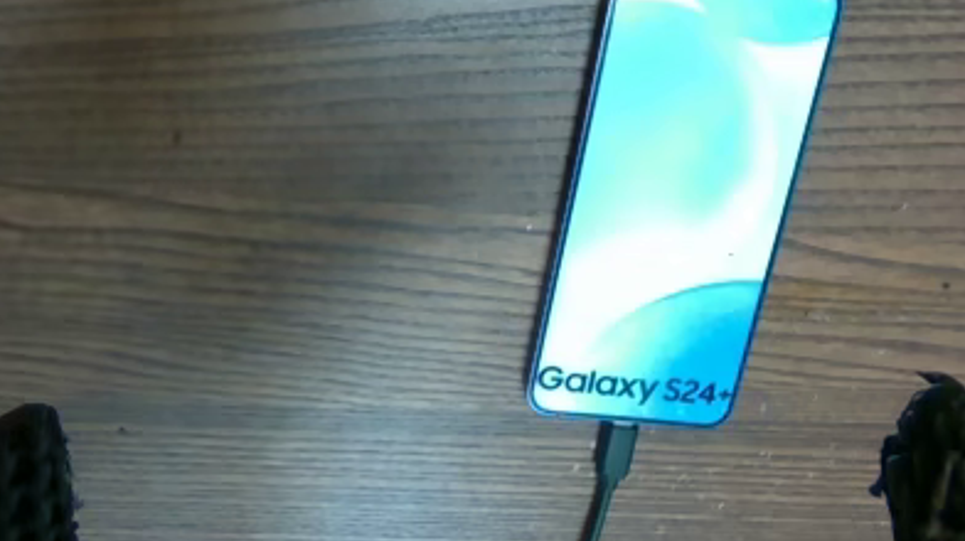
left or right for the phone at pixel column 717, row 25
right
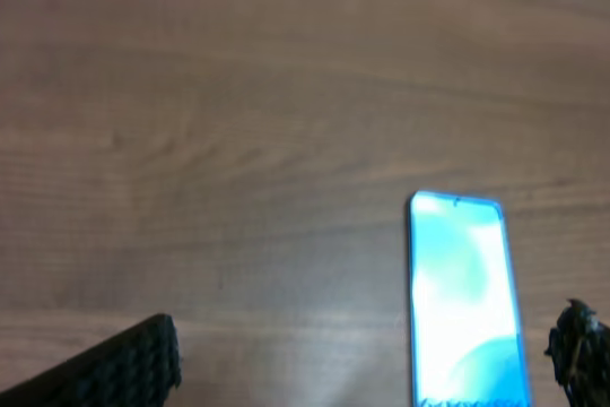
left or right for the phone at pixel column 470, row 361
right
